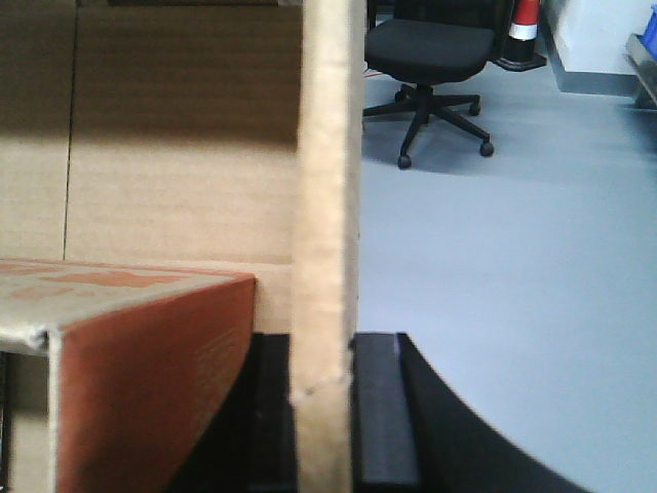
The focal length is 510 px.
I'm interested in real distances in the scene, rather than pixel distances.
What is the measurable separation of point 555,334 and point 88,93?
58.23 inches

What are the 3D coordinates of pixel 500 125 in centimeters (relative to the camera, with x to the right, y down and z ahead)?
(76.8, -46.1, 226.3)

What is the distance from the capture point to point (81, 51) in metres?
0.28

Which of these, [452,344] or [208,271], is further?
[452,344]

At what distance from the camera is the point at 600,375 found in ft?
4.53

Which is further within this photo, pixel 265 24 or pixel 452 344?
pixel 452 344

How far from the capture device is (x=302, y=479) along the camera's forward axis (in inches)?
3.05

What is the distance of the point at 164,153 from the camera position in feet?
0.89

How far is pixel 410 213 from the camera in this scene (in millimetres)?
1880

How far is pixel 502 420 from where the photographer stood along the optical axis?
1.32m

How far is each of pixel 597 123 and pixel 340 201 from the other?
2.50 meters

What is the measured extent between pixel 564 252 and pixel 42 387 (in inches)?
67.62

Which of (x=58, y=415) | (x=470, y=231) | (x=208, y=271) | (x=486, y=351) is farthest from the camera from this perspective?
(x=470, y=231)

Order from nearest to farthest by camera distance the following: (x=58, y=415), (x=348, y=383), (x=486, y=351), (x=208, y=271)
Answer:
(x=348, y=383), (x=58, y=415), (x=208, y=271), (x=486, y=351)

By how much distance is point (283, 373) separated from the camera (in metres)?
0.09

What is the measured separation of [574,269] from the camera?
1.65 m

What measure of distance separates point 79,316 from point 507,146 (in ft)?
7.21

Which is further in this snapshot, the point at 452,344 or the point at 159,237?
the point at 452,344

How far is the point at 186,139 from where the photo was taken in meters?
0.27

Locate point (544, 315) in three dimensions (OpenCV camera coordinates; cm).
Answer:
(64.9, 26.0, 152.4)

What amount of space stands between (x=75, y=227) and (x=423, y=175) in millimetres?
1842

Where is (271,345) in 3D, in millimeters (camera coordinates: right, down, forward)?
(-11, 23, 99)

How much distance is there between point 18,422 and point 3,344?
191mm
